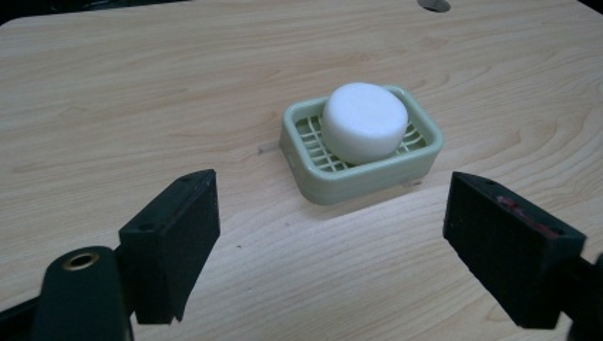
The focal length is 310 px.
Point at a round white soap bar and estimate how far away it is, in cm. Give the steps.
Pixel: (364, 115)
Opposite edges: (323, 110), (403, 137)
Size in the image = √((403 − 323)² + (137 − 110)²) = 84 px
Real size ≈ 6.3 cm
Depth = focal length × real size ÷ size in the image = 310 × 6.3 ÷ 84 = 23.2 cm
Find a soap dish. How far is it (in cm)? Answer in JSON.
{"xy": [332, 181], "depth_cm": 22.0}
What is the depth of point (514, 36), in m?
0.419
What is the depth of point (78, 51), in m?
0.328
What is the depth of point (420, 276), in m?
0.216
